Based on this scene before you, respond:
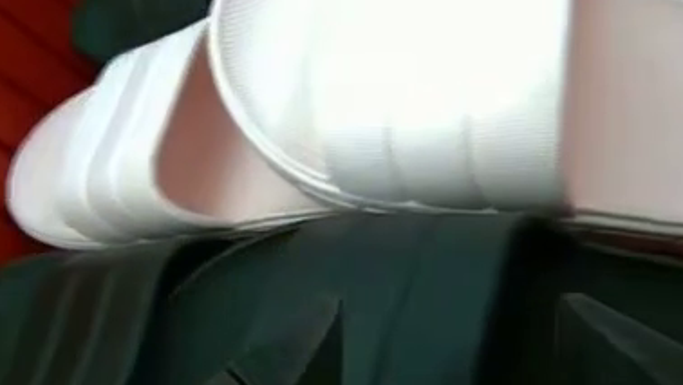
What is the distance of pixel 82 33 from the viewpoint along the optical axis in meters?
0.337

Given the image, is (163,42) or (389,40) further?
(163,42)

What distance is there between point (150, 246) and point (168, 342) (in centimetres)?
4.1

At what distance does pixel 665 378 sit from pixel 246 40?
0.551 ft

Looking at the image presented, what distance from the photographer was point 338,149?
0.552 feet

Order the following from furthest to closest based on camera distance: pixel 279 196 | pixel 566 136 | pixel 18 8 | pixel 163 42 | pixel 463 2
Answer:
1. pixel 18 8
2. pixel 163 42
3. pixel 279 196
4. pixel 463 2
5. pixel 566 136

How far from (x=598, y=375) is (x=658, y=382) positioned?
18 mm

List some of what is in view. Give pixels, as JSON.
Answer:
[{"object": "black slide", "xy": [412, 315]}]

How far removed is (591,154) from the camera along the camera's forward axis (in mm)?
151

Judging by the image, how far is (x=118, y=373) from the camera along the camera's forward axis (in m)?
0.182

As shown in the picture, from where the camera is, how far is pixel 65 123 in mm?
292

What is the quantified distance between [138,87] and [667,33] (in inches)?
8.15

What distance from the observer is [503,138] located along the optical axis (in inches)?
5.54

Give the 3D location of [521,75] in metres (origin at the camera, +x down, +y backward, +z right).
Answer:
(-0.029, -0.141, 0.044)

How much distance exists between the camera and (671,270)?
0.479 ft

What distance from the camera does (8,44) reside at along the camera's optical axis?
0.315 meters

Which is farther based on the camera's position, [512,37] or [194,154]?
[194,154]

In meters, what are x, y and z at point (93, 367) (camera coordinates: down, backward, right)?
(0.056, -0.192, -0.078)
